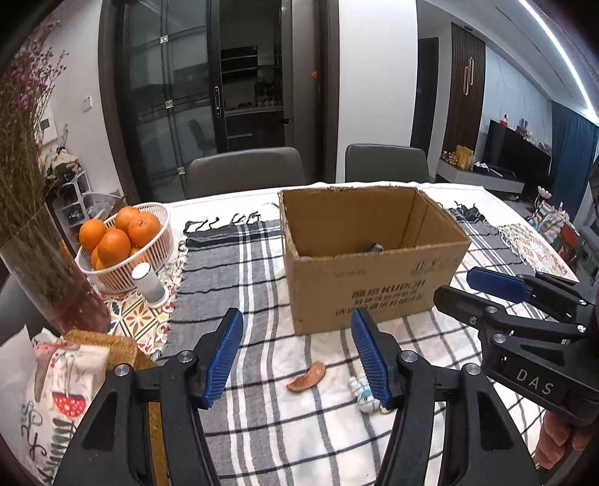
I'm checking: the spot at (190, 387) further than 1.9 inches from the camera? Reply YES or NO. YES
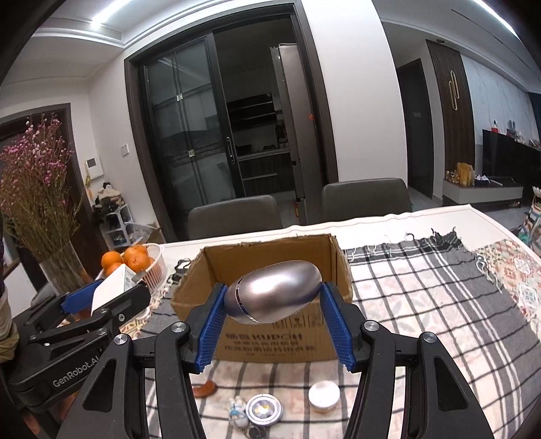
I'm checking: the spot at (142, 90) further than 30 inches from the camera? Reply YES or NO. YES
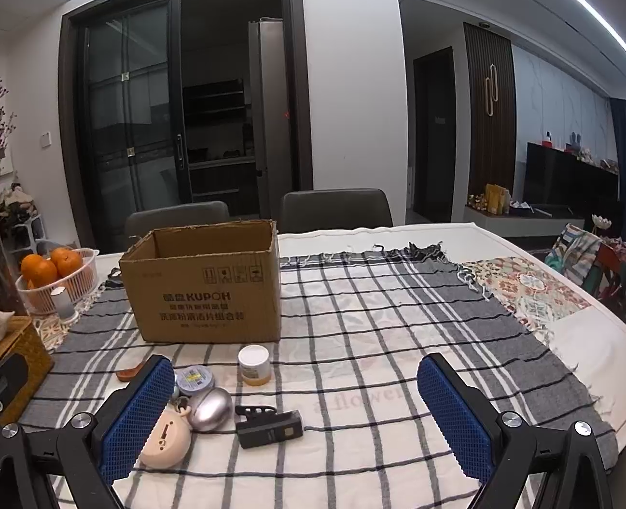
I'm checking: the spot at (178, 460) further than 18 inches from the camera? Reply YES or NO. NO
